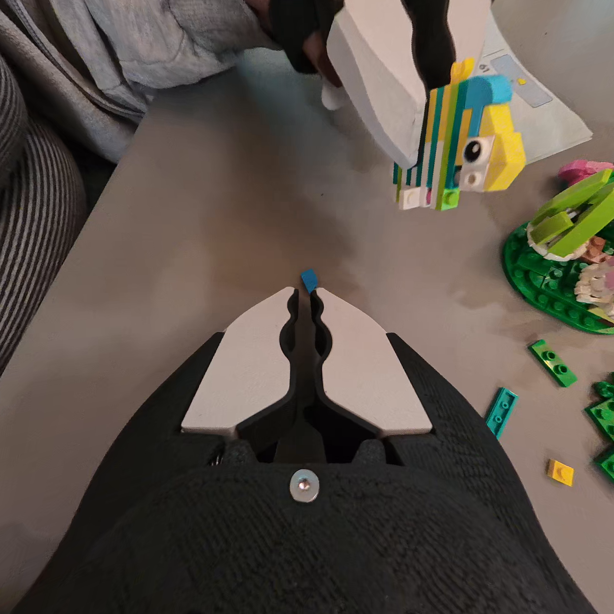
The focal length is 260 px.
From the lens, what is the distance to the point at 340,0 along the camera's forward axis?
0.277 ft

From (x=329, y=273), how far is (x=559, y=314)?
0.13 m

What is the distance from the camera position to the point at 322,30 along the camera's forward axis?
0.10 m

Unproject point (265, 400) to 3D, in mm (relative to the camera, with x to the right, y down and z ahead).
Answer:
(-11, 26, 71)

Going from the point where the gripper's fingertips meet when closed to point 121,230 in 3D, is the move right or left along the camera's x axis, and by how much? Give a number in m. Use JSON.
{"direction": "left", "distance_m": 0.125}

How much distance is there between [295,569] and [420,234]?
16.8cm

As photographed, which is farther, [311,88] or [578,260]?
[311,88]

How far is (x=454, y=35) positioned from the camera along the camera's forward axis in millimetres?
93

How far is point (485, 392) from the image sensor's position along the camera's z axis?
0.14m

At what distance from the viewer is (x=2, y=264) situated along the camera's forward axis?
16.4 cm

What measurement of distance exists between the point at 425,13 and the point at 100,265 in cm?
21.0

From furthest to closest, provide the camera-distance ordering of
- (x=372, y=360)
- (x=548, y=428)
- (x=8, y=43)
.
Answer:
(x=8, y=43) > (x=548, y=428) > (x=372, y=360)

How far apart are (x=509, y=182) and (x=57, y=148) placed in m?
0.30

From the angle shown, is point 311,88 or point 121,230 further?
point 311,88

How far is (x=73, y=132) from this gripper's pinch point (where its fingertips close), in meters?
0.24

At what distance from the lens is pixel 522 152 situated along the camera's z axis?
3.06 inches

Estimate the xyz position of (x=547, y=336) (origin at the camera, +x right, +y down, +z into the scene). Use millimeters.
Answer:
(132, 16, 141)

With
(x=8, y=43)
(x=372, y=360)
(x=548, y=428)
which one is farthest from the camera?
(x=8, y=43)

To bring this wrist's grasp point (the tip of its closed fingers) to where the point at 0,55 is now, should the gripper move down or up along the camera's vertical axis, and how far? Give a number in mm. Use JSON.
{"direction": "up", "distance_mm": 135}

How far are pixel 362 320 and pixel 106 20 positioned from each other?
23.8 centimetres

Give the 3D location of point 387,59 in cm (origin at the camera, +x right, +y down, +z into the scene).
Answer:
(2.8, -8.6, 8.9)

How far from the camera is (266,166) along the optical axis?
0.18 metres

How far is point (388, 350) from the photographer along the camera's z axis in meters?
0.09

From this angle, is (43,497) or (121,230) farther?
(121,230)

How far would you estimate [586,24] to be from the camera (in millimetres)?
209

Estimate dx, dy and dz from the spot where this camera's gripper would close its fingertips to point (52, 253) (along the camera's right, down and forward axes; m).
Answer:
(-0.186, -0.031, 0.045)

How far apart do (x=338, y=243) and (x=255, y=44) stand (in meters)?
0.14
